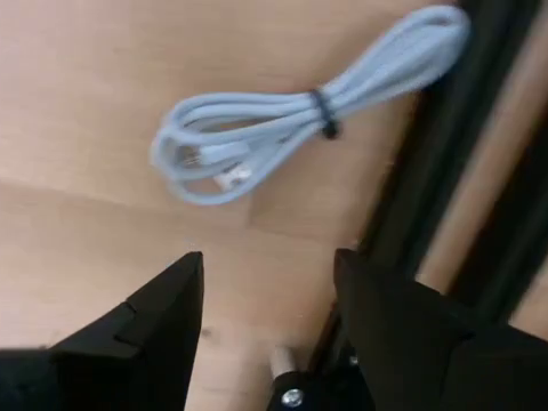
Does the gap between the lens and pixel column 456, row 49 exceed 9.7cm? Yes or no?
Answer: yes
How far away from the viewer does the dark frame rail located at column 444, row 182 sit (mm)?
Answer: 156mm
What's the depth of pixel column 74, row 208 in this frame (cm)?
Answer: 14cm
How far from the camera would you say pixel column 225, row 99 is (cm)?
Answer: 13cm
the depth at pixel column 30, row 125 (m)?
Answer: 0.13m
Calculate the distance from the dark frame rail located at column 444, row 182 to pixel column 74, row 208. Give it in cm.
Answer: 15cm
